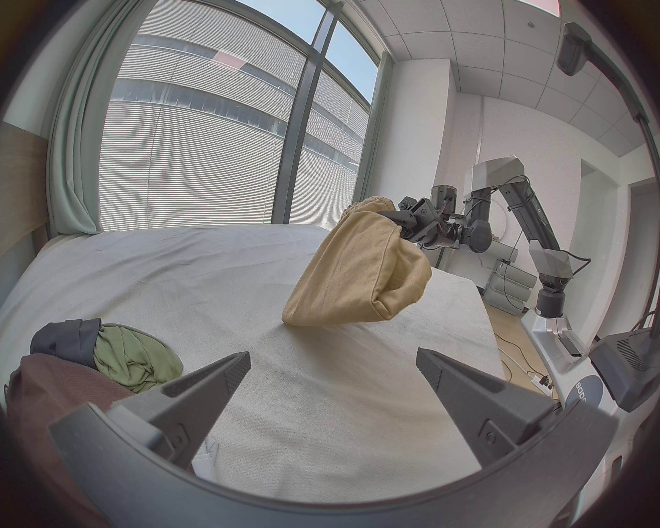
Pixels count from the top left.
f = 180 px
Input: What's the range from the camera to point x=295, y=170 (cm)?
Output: 135.6cm
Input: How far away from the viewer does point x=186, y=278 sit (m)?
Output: 0.382m
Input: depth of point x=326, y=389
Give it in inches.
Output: 8.8in
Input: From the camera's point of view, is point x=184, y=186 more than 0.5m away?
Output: yes
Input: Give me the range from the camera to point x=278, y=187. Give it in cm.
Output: 142.2cm
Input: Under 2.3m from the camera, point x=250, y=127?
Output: yes
